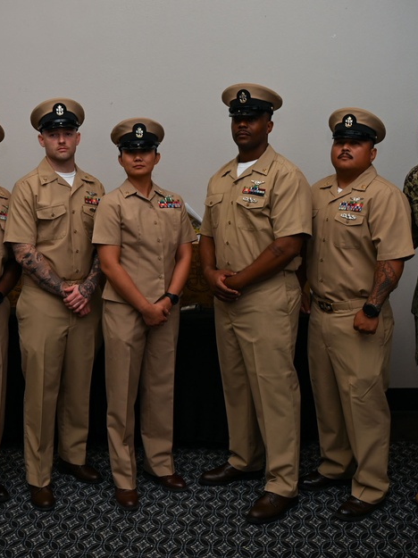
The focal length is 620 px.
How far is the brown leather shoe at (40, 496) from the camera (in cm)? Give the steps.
Opposite edges: (29, 498), (55, 498)
True size parallel to the image plane ≈ 11.7 cm
Size in pixels = 55 − 29 = 26 px
Depth = focal length × true size / size in pixels = 620 × 11.7 / 26 = 279.0 cm
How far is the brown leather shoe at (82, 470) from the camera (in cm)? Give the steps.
Opposite edges: (58, 468), (101, 476)
True size parallel to the image plane ≈ 21.5 cm
Size in pixels = √((101 − 58)² + (476 − 468)²) = 44 px
Depth = focal length × true size / size in pixels = 620 × 21.5 / 44 = 303.0 cm
